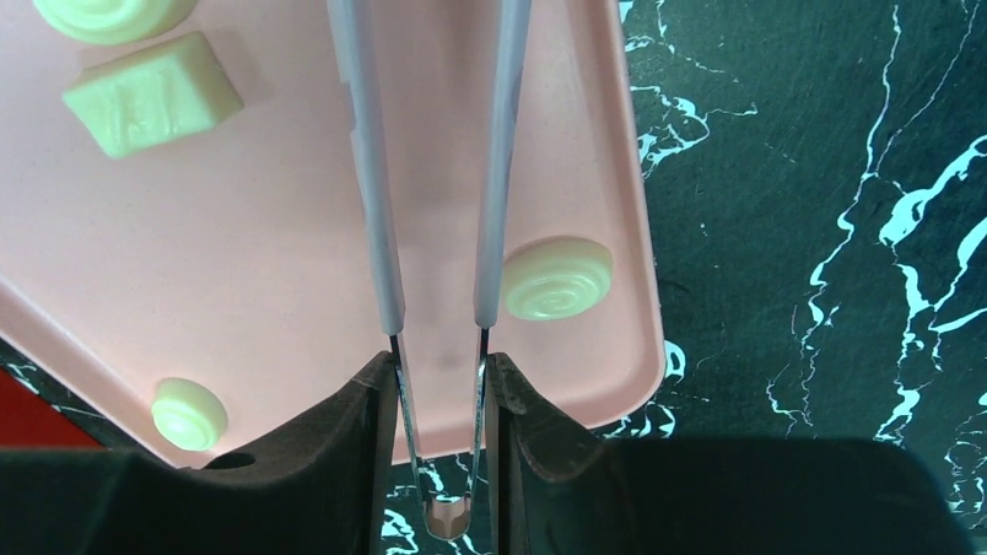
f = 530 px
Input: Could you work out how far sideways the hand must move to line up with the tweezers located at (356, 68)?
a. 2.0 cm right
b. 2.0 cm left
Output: b. 2.0 cm left
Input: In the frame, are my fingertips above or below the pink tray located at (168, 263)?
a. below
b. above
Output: a. below
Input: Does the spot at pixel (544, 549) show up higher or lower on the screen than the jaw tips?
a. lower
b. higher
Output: a. lower
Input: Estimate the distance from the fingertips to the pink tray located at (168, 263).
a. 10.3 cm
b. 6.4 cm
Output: a. 10.3 cm
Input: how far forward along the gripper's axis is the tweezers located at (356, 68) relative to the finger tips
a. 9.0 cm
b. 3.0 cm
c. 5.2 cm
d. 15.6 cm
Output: c. 5.2 cm
